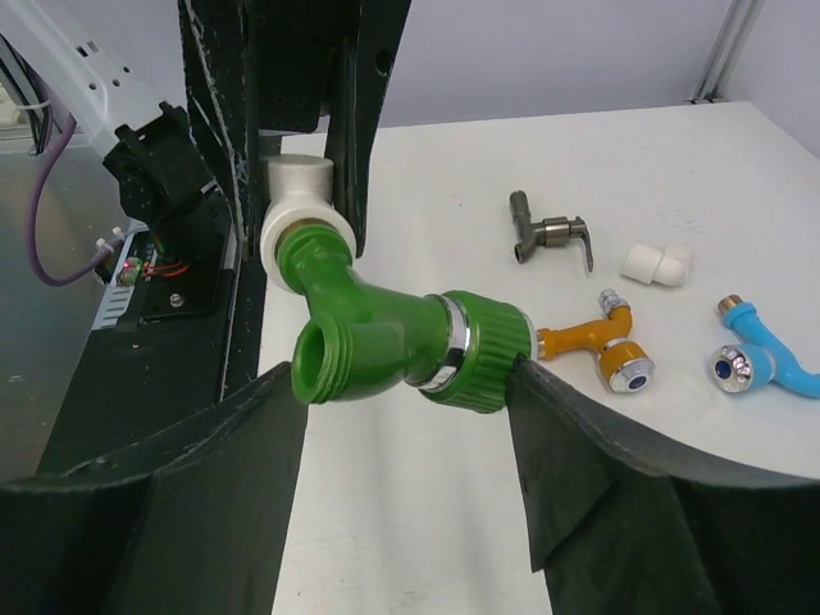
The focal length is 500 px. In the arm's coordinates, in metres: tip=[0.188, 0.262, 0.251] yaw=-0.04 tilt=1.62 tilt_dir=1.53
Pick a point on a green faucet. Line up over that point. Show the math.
Green faucet: pixel (383, 337)
Where the gripper would land: (406, 372)
Gap right in the picture: about -0.005 m
Gap up in the picture: about -0.011 m (measured in the arm's xy plane; from this camera angle, the point appears above the landing spot)
Picture right, in the arm's axes = (cos(yaw), sin(yaw)) = (cos(-0.04), sin(-0.04)) = (0.999, -0.040)
Picture up, in the arm's axes = (-sin(yaw), cos(yaw)) = (0.040, 0.999)
Move = gap right * picture right + gap up * picture up = -0.005 * (0.999, -0.040) + (-0.011) * (0.040, 0.999) = (-0.005, -0.011) m
Target = tip + move = (0.188, 0.262) + (-0.005, -0.011) = (0.183, 0.251) m
Distance to move = sqrt((-0.005)^2 + (-0.011)^2) = 0.012 m
Lined up to begin with (within 0.02 m)? 0.012 < 0.02, so yes
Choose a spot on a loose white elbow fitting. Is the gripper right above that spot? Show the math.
Loose white elbow fitting: pixel (657, 264)
Where the gripper would land: (406, 372)
Gap right in the picture: about 0.229 m
Gap up in the picture: about 0.267 m
Picture right, in the arm's axes = (cos(yaw), sin(yaw)) = (cos(-0.04), sin(-0.04)) = (0.999, -0.040)
Picture up, in the arm's axes = (-sin(yaw), cos(yaw)) = (0.040, 0.999)
Move = gap right * picture right + gap up * picture up = 0.229 * (0.999, -0.040) + 0.267 * (0.040, 0.999) = (0.239, 0.258) m
Target = tip + move = (0.188, 0.262) + (0.239, 0.258) = (0.427, 0.520) m
Distance to move = sqrt(0.239^2 + 0.258^2) = 0.352 m
Lined up (within 0.02 m)? 0.352 >= 0.02, so no
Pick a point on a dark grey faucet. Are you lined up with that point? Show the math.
Dark grey faucet: pixel (543, 233)
Where the gripper would land: (406, 372)
Gap right in the picture: about 0.134 m
Gap up in the picture: about 0.329 m
Picture right, in the arm's axes = (cos(yaw), sin(yaw)) = (cos(-0.04), sin(-0.04)) = (0.999, -0.040)
Picture up, in the arm's axes = (-sin(yaw), cos(yaw)) = (0.040, 0.999)
Move = gap right * picture right + gap up * picture up = 0.134 * (0.999, -0.040) + 0.329 * (0.040, 0.999) = (0.147, 0.323) m
Target = tip + move = (0.188, 0.262) + (0.147, 0.323) = (0.335, 0.585) m
Distance to move = sqrt(0.147^2 + 0.323^2) = 0.355 m
Lined up (within 0.02 m)? 0.355 >= 0.02, so no
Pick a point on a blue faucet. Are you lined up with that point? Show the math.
Blue faucet: pixel (761, 365)
Where the gripper would land: (406, 372)
Gap right in the picture: about 0.272 m
Gap up in the picture: about 0.148 m
Picture right, in the arm's axes = (cos(yaw), sin(yaw)) = (cos(-0.04), sin(-0.04)) = (0.999, -0.040)
Picture up, in the arm's axes = (-sin(yaw), cos(yaw)) = (0.040, 0.999)
Move = gap right * picture right + gap up * picture up = 0.272 * (0.999, -0.040) + 0.148 * (0.040, 0.999) = (0.278, 0.137) m
Target = tip + move = (0.188, 0.262) + (0.278, 0.137) = (0.466, 0.399) m
Distance to move = sqrt(0.278^2 + 0.137^2) = 0.310 m
Lined up (within 0.02 m)? 0.310 >= 0.02, so no
